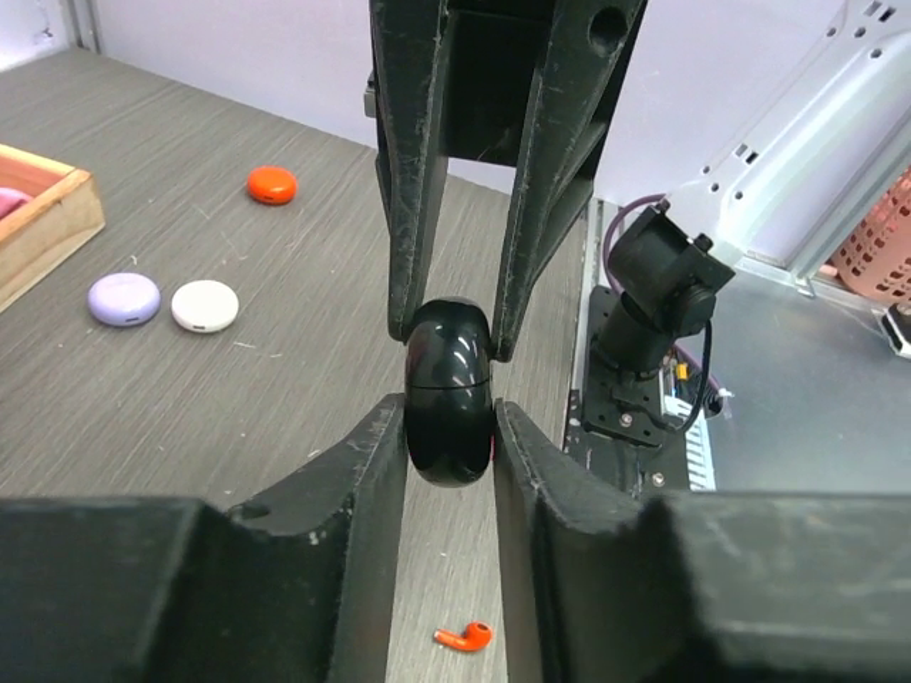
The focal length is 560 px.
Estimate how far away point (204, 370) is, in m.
0.415
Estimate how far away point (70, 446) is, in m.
0.350
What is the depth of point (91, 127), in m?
0.600
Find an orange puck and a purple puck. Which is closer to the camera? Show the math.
Orange puck: pixel (271, 184), depth ≈ 57.2 cm
Purple puck: pixel (124, 299), depth ≈ 41.9 cm
Depths: 41.9 < 57.2
Closer to the camera: purple puck
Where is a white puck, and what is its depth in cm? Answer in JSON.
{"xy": [204, 305], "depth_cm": 43.7}
